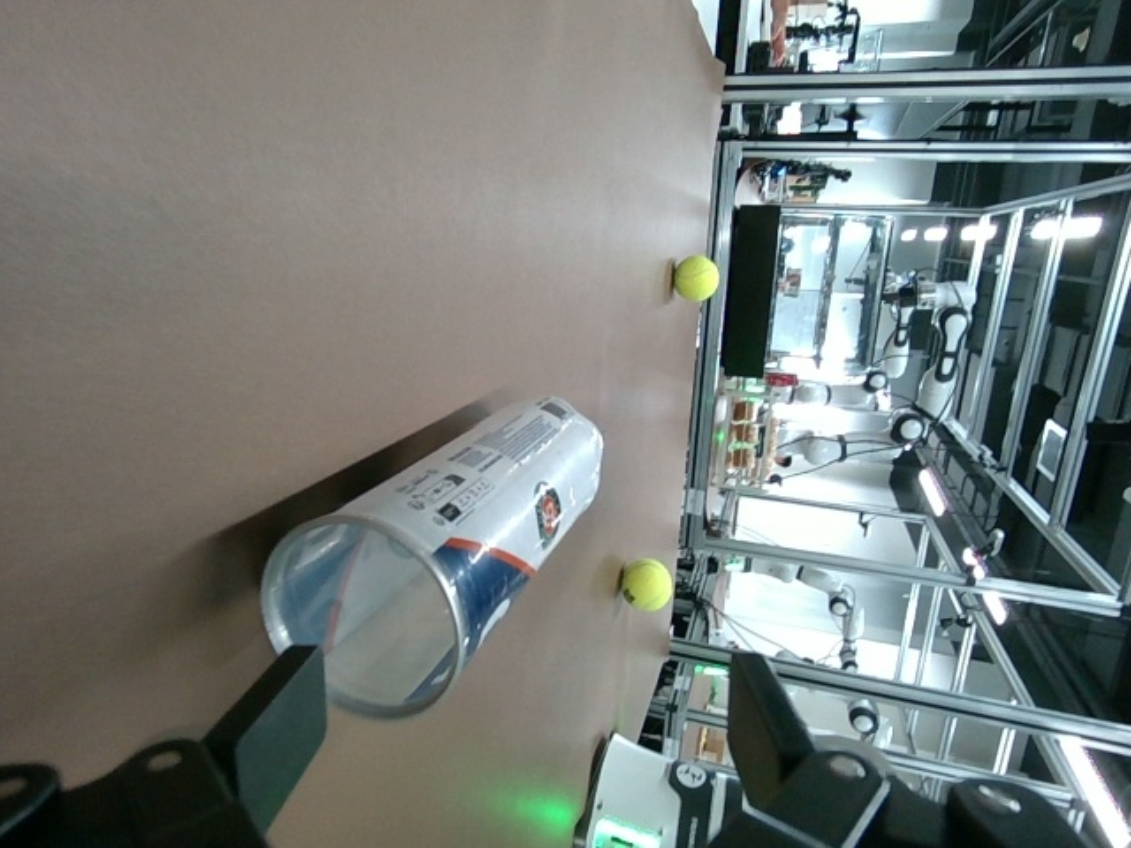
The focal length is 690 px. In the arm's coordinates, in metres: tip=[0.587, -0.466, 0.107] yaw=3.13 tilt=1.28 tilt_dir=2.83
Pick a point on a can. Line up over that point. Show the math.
Can: pixel (391, 622)
Going straight down, the gripper lands at: (166, 611)
Offset right in the image: about 0.070 m
Offset up in the image: about -0.048 m
Image right, in the arm's axes = (cos(yaw), sin(yaw)) = (cos(3.13), sin(3.13)) = (-1.000, 0.012)
Image up, in the arm's axes = (-sin(yaw), cos(yaw)) = (-0.012, -1.000)
Move = offset right * image right + offset up * image up = 0.070 * (-1.000, 0.012) + (-0.048) * (-0.012, -1.000) = (-0.069, 0.049) m
Goal = tip + move = (0.587, -0.466) + (-0.069, 0.049) = (0.518, -0.417) m
Distance to move = sqrt((-0.069)^2 + 0.049^2) = 0.085 m
Lined up before the move (within 0.02 m)? 0.085 >= 0.02, so no
